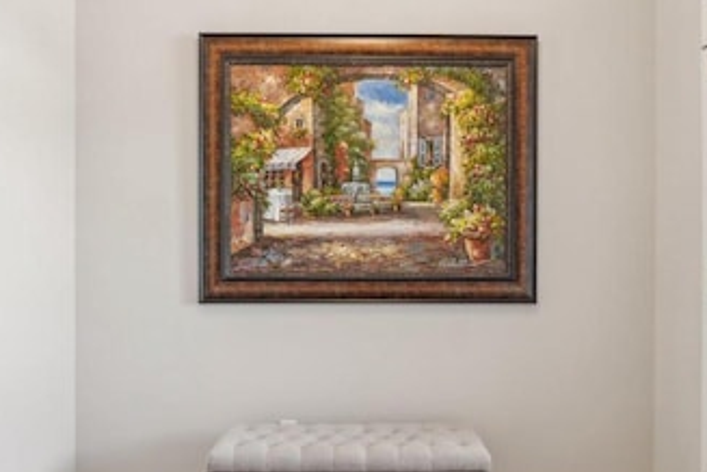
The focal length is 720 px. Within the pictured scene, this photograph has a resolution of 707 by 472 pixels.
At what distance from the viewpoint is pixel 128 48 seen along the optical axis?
3391 mm

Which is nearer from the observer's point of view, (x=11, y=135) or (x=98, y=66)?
(x=11, y=135)

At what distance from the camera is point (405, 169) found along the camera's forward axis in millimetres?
3358

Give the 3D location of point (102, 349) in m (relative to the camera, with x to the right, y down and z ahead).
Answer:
(-1.16, 0.53, 3.35)

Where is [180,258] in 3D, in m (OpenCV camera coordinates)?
(-0.81, 0.11, 3.37)

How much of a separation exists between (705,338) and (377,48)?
1.90 m

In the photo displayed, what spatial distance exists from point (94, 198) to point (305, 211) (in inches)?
38.9

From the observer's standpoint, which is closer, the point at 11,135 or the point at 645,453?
the point at 11,135

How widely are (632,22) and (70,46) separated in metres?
2.62

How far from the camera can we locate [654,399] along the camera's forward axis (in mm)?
3330

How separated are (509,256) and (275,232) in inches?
43.1

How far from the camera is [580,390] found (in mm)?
3343

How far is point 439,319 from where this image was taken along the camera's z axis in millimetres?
3351

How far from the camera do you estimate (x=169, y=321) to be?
336 cm

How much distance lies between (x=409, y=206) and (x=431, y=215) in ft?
0.36

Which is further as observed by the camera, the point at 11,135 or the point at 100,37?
the point at 100,37

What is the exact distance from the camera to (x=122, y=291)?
337 cm

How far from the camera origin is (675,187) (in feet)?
10.3

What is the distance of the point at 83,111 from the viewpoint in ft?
11.1

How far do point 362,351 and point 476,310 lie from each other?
0.57 meters

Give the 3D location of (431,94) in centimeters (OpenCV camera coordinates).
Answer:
(37, -66, 336)
